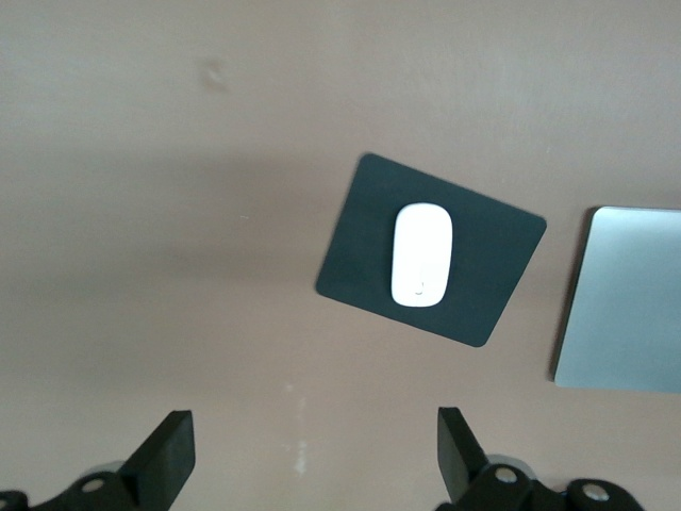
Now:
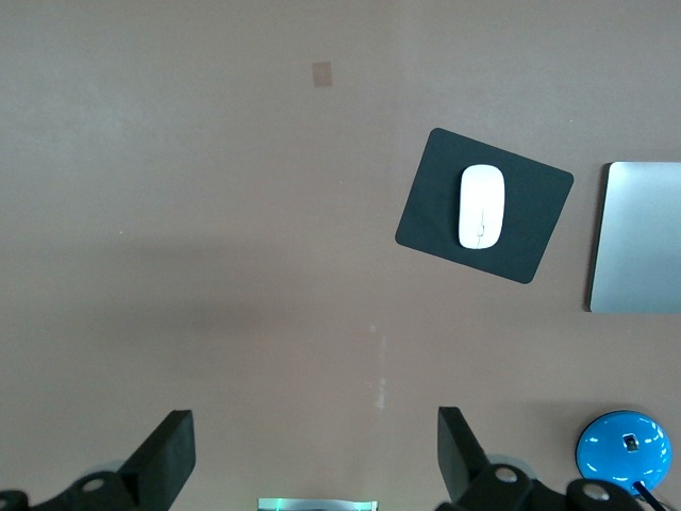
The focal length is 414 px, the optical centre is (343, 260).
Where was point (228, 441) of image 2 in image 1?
hidden
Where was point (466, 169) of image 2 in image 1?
[404, 209]
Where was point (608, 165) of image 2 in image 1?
[593, 210]
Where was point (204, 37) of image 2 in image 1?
[54, 18]
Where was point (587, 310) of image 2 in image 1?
[552, 381]
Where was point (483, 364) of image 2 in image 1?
[421, 433]
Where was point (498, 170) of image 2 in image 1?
[445, 212]
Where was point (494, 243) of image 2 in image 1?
[437, 301]
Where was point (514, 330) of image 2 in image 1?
[460, 398]
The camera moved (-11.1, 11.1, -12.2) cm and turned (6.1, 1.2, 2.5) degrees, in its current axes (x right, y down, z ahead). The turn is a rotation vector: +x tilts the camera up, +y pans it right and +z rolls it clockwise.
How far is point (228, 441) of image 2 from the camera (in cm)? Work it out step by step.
Same point in image 1: hidden, so can't triangulate
Depth by eye ≈ 64.1 cm
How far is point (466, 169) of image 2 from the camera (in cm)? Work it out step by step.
Same point in image 1: (404, 209)
Lens distortion: small
Corrected for the turn = (404, 209) rotated by (-6.1, -1.2, -2.5) degrees = (393, 251)
Shift in y = 251 - 169 = 82 px
Pixels from centre = 251 - 260 = -9 px
Depth = (focal length · move down - pixels from centre · move ahead) / shift = (414 · 11.1 - (-9) · (-12.2)) / 82 = (4595.4 - 109.8) / 82 = 4485.6 / 82 = 54.7 cm
